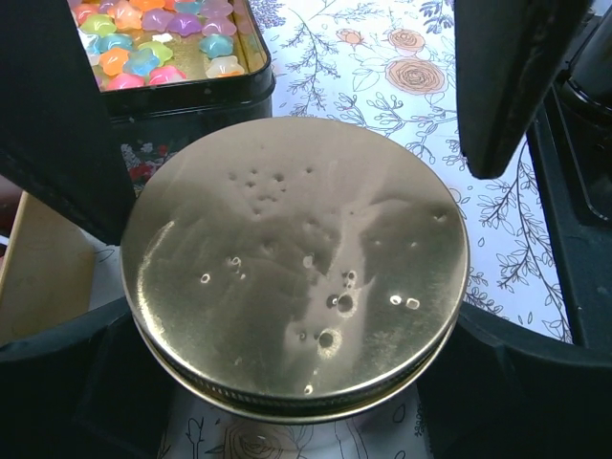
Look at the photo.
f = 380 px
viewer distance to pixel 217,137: 106mm
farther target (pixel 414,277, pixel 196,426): pixel 196,426
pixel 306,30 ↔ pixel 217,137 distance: 194mm
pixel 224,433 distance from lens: 125mm
